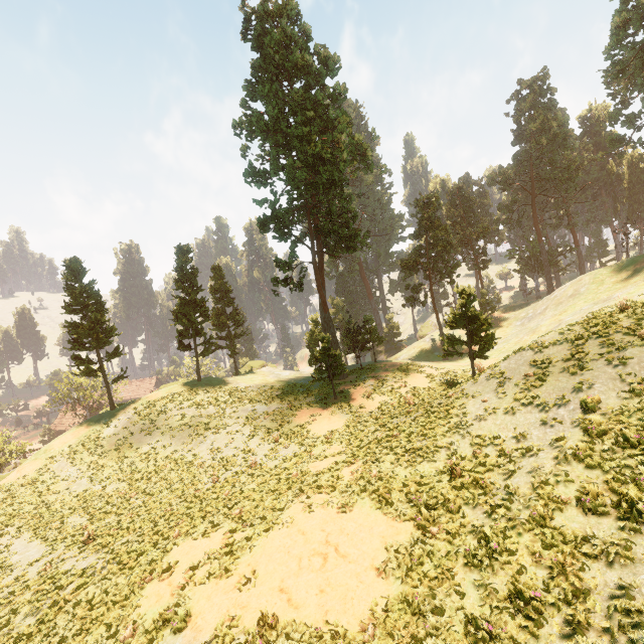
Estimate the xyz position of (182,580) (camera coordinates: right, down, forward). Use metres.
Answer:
(-5.11, 9.46, 11.80)

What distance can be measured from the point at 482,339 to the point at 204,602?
23.7 m

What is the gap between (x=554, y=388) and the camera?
43.1 ft

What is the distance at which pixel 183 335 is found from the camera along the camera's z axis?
123 ft

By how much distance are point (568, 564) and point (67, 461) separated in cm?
3565

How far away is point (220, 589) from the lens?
1085 centimetres

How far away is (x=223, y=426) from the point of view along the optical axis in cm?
2897

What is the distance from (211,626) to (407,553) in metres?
6.16

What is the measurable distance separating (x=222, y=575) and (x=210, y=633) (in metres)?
2.19

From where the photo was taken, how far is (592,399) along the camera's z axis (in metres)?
11.1

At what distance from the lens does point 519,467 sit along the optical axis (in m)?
11.1

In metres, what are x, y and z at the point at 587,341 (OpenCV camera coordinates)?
(11.79, 0.87, 14.31)

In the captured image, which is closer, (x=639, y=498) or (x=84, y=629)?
(x=639, y=498)

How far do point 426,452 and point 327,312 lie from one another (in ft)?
73.4

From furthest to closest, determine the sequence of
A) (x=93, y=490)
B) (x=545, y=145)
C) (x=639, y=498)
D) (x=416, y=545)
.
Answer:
(x=545, y=145) → (x=93, y=490) → (x=416, y=545) → (x=639, y=498)

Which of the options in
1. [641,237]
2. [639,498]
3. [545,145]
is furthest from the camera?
[641,237]

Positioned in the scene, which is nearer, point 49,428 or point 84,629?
point 84,629

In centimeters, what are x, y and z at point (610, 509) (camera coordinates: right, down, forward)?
(714, 465, 797)

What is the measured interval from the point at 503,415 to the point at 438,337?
41887 millimetres

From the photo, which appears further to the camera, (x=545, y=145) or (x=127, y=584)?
(x=545, y=145)

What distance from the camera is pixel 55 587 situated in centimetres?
1323

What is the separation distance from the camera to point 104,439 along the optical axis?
30.2 metres

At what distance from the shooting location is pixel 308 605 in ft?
30.5
